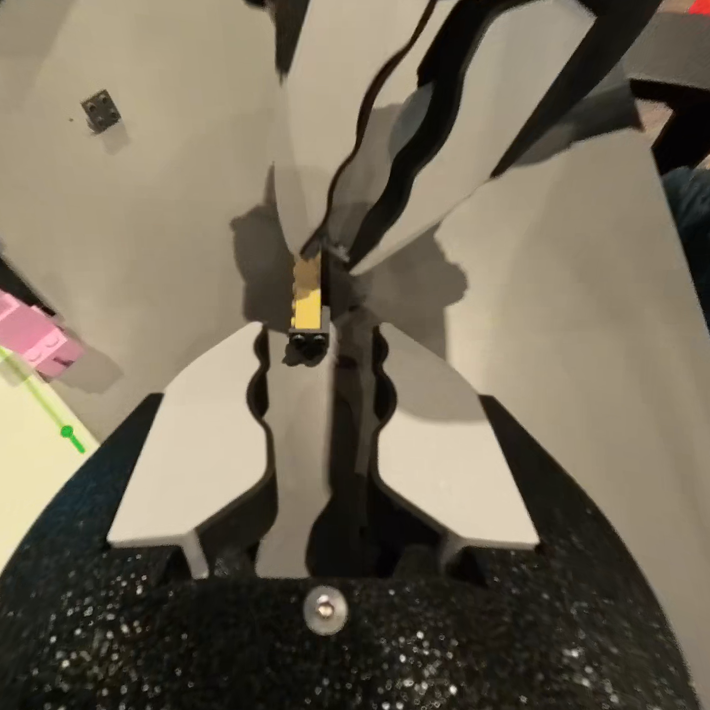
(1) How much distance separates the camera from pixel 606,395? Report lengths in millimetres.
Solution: About 165 mm from the camera.
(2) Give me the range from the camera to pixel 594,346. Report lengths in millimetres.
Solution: The camera is 173 mm from pixel 594,346.
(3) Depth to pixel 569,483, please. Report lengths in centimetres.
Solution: 8 cm, roughly.
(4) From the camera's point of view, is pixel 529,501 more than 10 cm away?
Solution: nope
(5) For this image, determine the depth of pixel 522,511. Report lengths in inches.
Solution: Roughly 3 in from the viewpoint.
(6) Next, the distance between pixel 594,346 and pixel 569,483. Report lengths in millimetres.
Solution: I'd say 118 mm.
